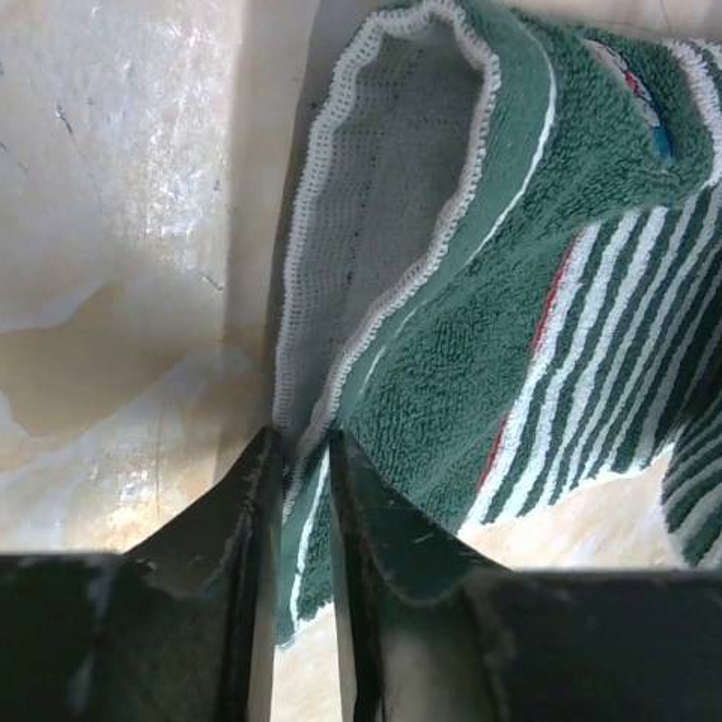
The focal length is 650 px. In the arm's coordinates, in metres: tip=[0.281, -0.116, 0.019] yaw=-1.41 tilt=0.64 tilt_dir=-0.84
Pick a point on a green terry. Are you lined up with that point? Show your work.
Green terry: at (606, 279)
Going straight down, the gripper lands at: (305, 445)
Error right in the picture ≈ 0.102 m
Error up in the picture ≈ 0.018 m
Picture right, in the arm's axes = (cos(yaw), sin(yaw)) = (cos(-1.41), sin(-1.41)) = (0.160, -0.987)
Picture up, in the arm's axes = (-sin(yaw), cos(yaw)) = (0.987, 0.160)
Move = error right · picture right + error up · picture up = 0.102 · (0.160, -0.987) + 0.018 · (0.987, 0.160) = (0.034, -0.098) m
Goal = tip + move = (0.281, -0.116) + (0.034, -0.098) = (0.315, -0.214) m
Length of the move = √(0.034² + (-0.098)²) = 0.104 m
Lined up (within 0.02 m)? 0.104 ≥ 0.02, so no
